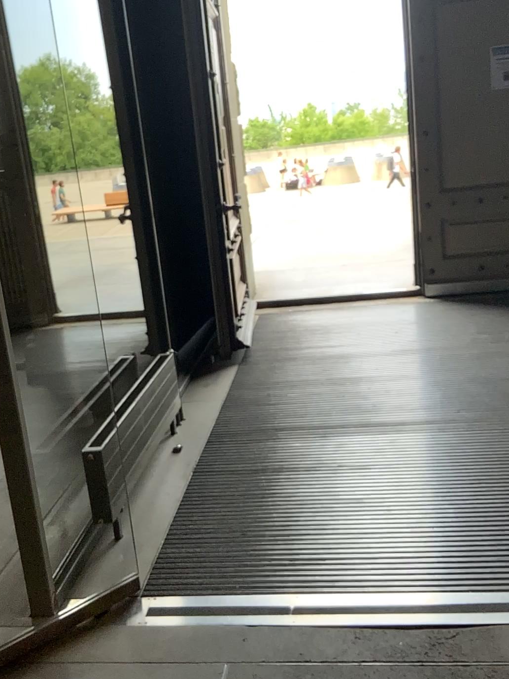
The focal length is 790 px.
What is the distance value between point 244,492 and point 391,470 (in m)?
0.62

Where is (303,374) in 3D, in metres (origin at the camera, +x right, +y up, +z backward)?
(0.28, -0.20, -4.61)

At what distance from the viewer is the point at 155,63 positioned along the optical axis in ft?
14.3

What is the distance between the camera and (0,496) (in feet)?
11.2

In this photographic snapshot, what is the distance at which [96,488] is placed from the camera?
3.06 m

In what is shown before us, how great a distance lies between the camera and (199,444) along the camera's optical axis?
12.4ft

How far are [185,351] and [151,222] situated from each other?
3.20ft

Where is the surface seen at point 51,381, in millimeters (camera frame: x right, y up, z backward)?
(-1222, -253, -4739)

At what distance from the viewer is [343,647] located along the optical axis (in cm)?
224

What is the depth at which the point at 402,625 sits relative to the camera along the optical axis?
7.58ft

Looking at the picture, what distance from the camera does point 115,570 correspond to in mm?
2746

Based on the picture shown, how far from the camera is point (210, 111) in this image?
4.68m

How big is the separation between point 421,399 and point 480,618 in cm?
180

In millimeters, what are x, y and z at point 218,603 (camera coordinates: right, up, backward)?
(-114, -823, -2493)

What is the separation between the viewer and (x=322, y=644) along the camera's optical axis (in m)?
2.26
